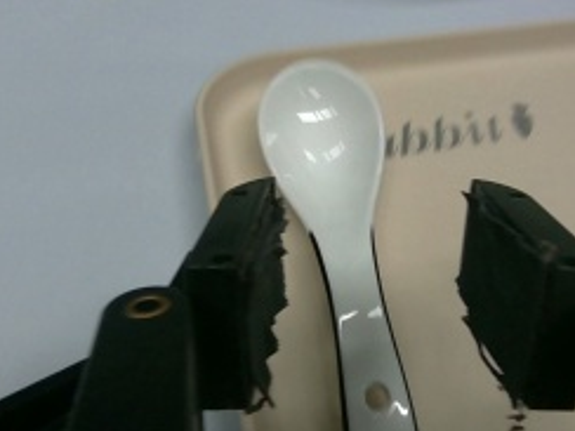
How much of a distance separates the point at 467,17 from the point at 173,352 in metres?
0.25

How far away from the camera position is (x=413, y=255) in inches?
6.28

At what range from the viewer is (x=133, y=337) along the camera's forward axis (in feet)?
0.22

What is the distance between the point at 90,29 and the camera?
24.7 cm

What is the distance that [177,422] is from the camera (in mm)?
52

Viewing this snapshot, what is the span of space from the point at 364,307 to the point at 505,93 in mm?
121

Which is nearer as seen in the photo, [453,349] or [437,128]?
[453,349]

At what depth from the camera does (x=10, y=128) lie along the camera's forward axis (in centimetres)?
20.4

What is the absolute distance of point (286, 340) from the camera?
0.474ft

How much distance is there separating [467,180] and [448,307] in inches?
2.07

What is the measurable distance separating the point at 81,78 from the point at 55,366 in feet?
0.43

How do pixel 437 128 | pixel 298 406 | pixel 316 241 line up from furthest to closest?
pixel 437 128 → pixel 316 241 → pixel 298 406

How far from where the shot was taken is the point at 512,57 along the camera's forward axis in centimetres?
22.1

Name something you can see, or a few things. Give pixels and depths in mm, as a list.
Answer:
- white spoon [333, 241]: 161 mm

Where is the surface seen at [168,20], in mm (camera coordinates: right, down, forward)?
(-57, -95, 251)

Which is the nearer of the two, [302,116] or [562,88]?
[302,116]

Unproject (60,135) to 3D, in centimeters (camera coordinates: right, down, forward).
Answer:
(-8.6, -3.1, 20.1)

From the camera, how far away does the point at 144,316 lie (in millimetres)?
70
